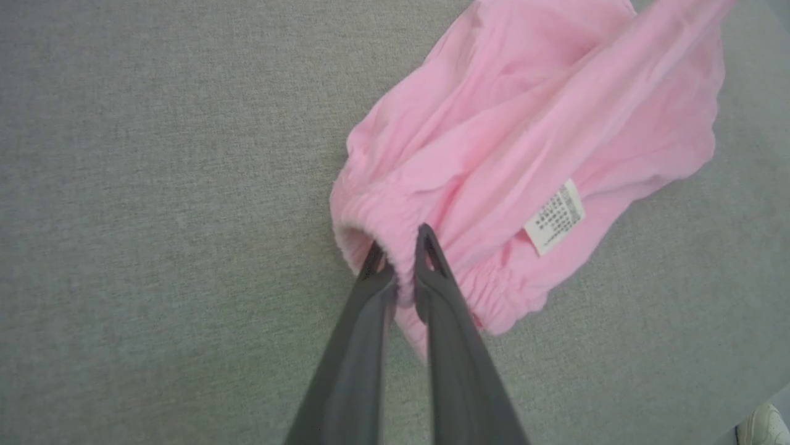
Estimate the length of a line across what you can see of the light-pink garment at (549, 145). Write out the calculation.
Physical size ~ 16.1 cm
Opposite edges: (448, 29), (615, 219)
Size in the image = sqrt((615 - 448)**2 + (219 - 29)**2) = 253 px
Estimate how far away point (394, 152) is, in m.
0.150
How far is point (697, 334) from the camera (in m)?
0.199
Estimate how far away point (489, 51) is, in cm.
18.7
